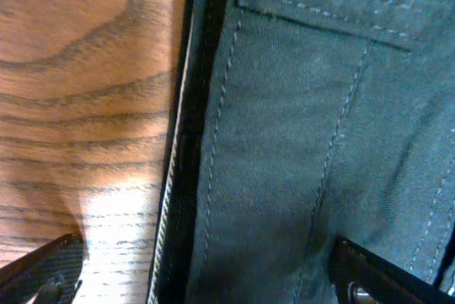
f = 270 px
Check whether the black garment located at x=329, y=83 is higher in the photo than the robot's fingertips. yes
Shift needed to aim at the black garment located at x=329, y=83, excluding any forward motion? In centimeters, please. 4.1 to the right, 5.3 up
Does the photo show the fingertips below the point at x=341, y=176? yes
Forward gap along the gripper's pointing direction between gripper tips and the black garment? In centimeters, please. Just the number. 2.1
